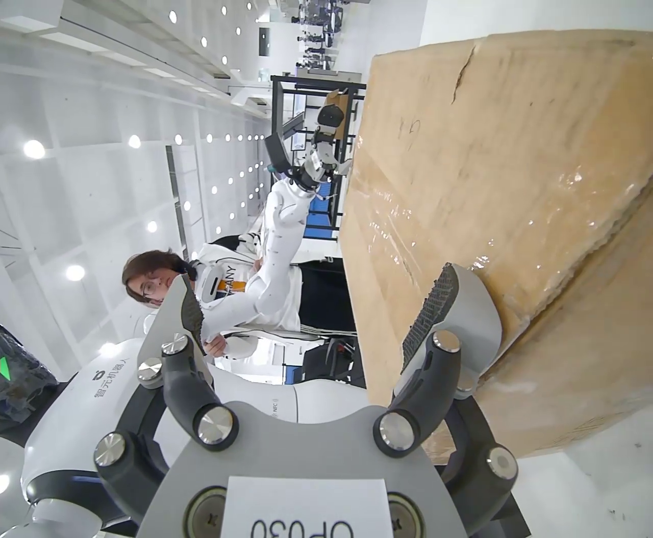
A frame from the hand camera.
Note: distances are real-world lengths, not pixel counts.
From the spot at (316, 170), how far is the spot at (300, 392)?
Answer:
The distance of the spot at (316, 170) from the spot at (300, 392) is about 0.446 metres.
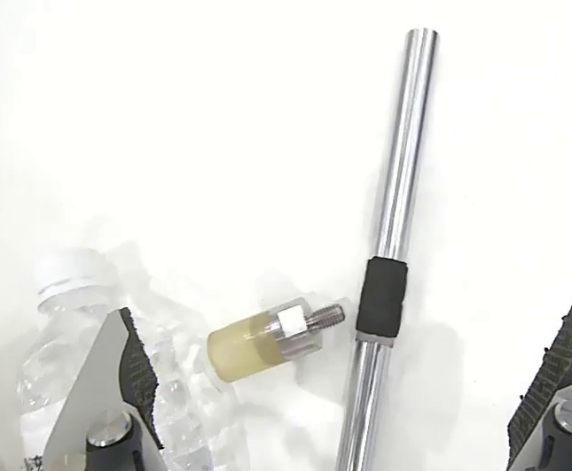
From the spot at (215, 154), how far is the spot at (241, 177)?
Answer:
The distance of the spot at (215, 154) from the spot at (241, 177) is about 0.018 metres.
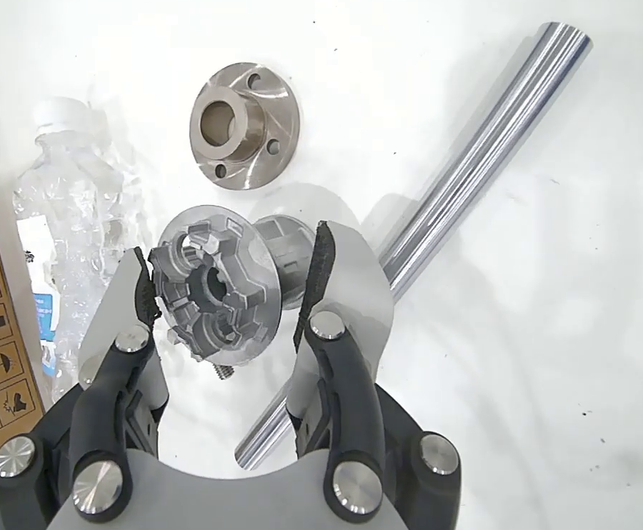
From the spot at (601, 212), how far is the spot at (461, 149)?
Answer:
The distance of the spot at (601, 212) from the spot at (461, 149) is about 0.048 metres.
